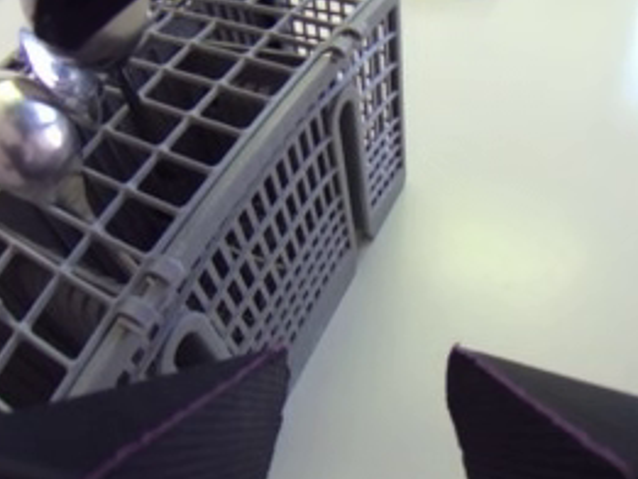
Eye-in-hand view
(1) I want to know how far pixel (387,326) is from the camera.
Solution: The depth is 238 millimetres.
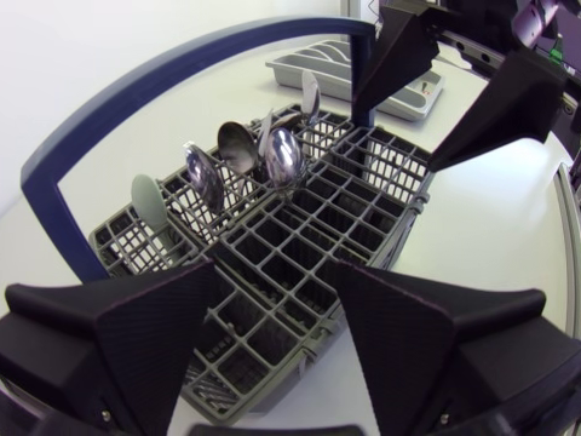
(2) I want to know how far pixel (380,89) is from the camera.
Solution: The depth is 148 millimetres.
